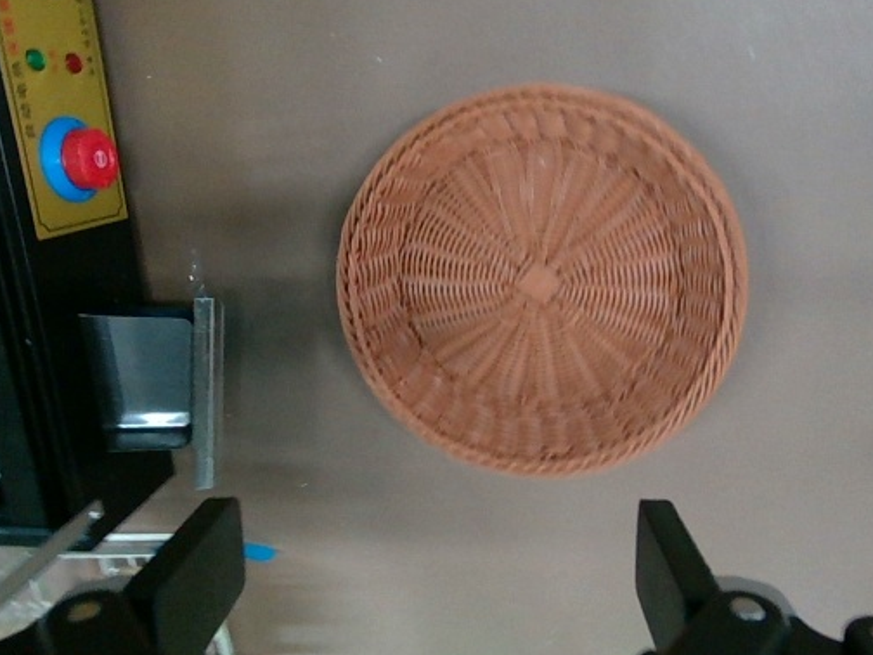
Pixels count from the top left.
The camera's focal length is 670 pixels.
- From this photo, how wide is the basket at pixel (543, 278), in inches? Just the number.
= 11.4
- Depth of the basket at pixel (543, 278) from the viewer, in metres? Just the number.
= 0.519
